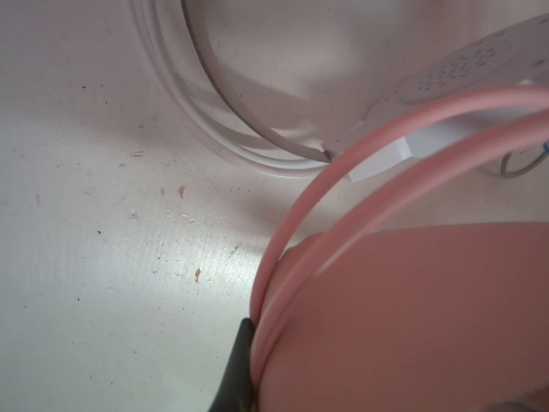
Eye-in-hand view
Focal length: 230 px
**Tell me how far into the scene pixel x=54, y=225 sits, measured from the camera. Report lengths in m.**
I'd say 0.136 meters.

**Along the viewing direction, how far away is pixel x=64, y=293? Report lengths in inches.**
It's 5.9 inches away.

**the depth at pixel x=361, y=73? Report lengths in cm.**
It's roughly 17.6 centimeters from the lens.

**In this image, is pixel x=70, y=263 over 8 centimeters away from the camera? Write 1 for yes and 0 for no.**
1

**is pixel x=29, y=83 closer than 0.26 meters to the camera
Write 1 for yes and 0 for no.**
1

